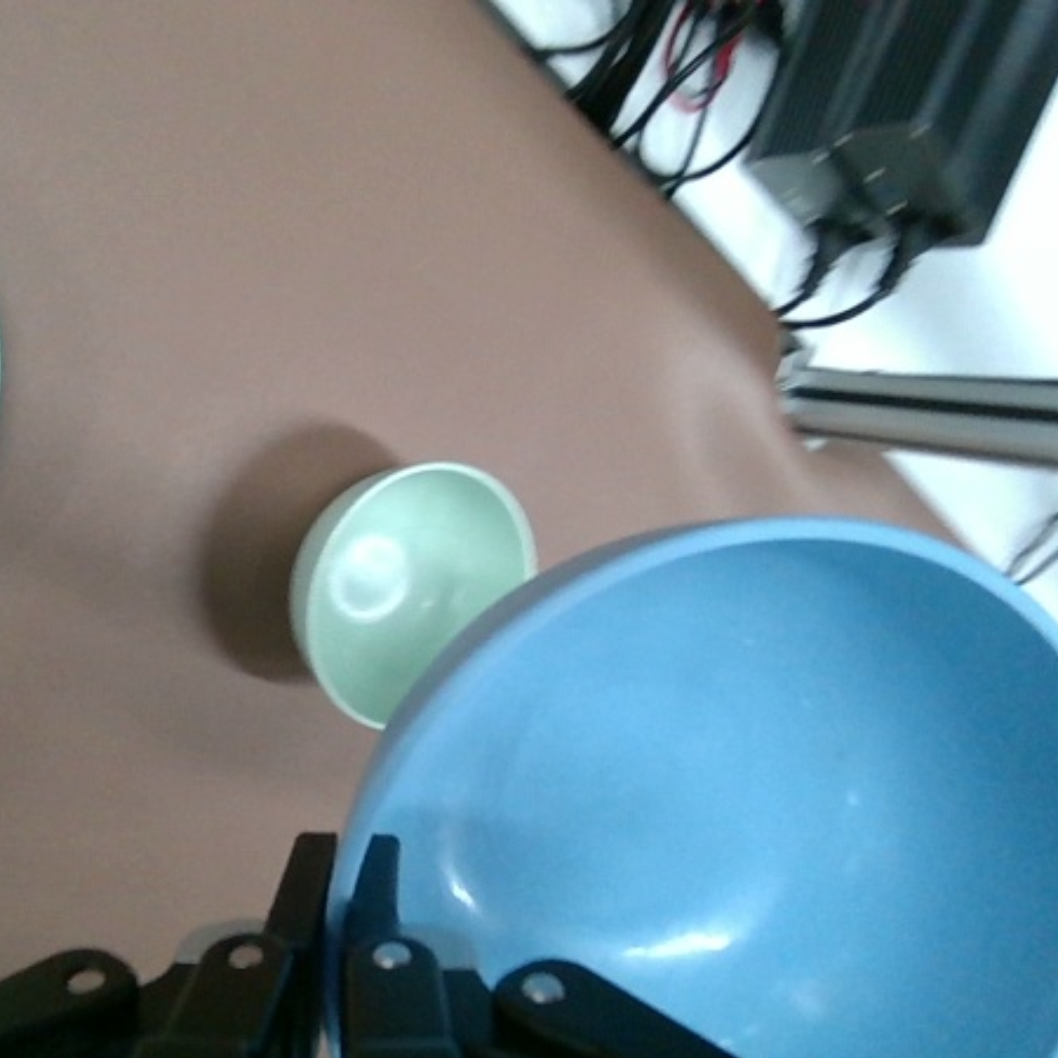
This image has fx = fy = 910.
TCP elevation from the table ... 28 centimeters
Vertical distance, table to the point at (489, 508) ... 4 centimeters
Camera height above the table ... 40 centimeters
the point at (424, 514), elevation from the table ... 2 centimeters
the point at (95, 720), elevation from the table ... 0 centimeters
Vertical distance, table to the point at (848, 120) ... 6 centimeters
